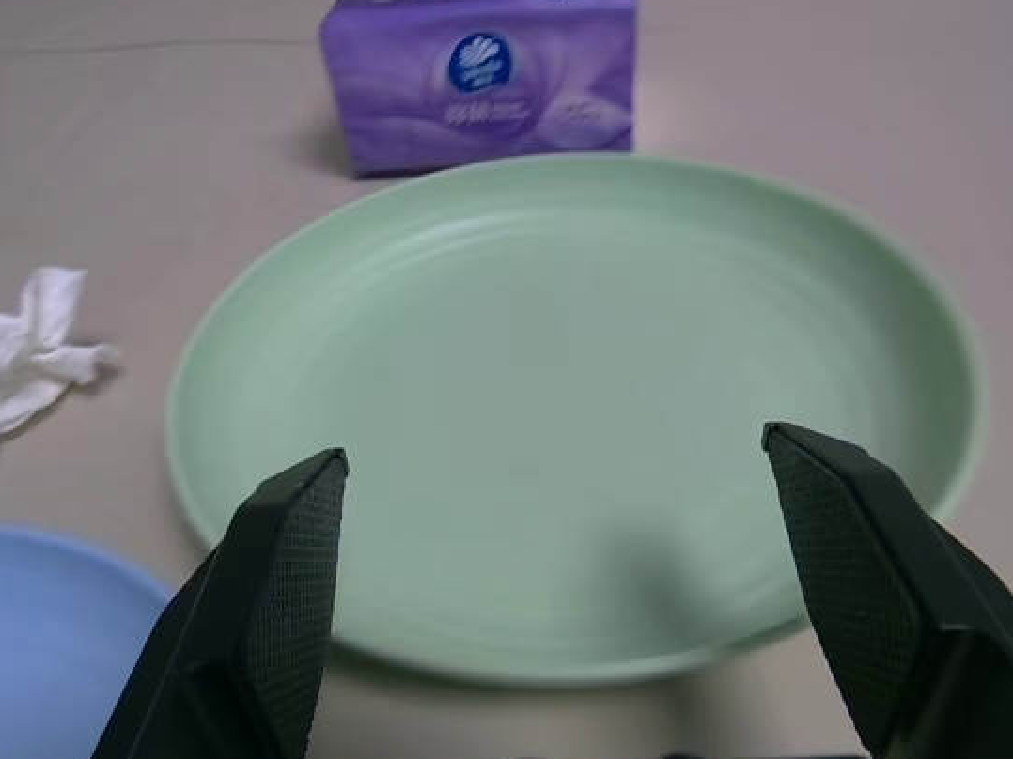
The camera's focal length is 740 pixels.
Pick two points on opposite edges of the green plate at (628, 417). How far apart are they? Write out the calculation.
Actual size ~ 19.4 cm
Opposite edges: (165, 441), (985, 400)
Apparent size = sqrt((985 - 165)**2 + (441 - 400)**2) = 821 px
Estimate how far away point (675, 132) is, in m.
0.331
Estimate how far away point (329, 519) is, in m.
0.120
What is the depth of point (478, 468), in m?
0.193
